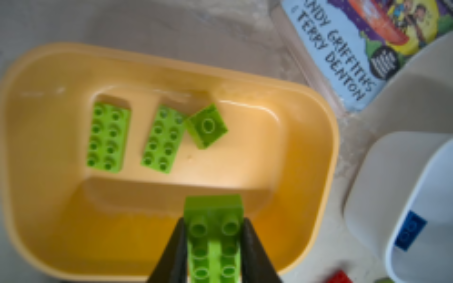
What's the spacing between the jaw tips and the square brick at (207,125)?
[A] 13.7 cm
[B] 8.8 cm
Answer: B
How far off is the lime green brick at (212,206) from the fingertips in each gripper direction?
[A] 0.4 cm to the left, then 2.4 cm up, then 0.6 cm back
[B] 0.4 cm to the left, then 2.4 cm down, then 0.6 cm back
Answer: A
